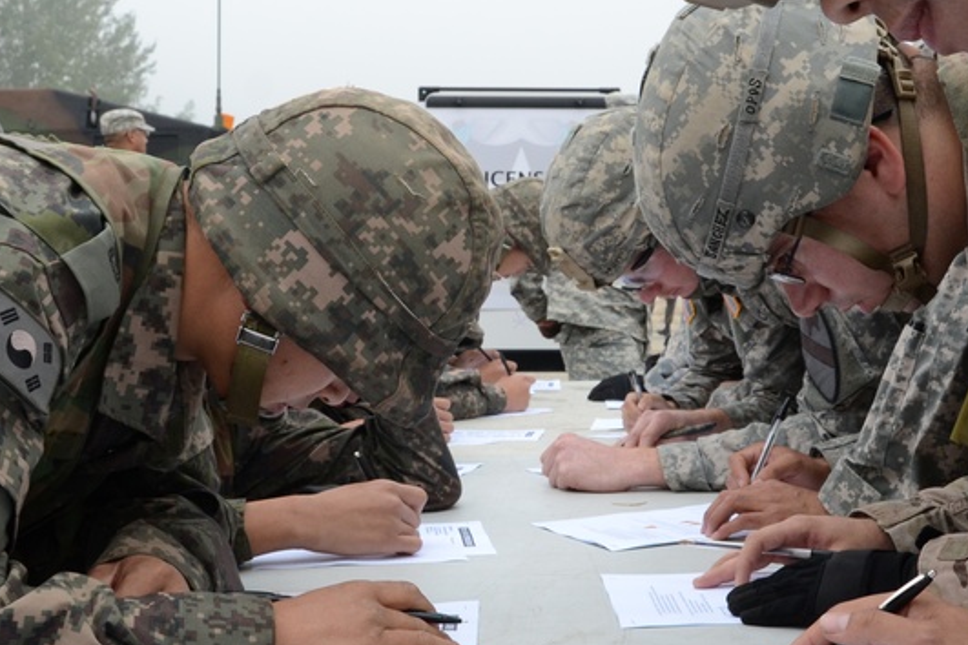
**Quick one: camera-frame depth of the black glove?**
The depth is 105.2 cm.

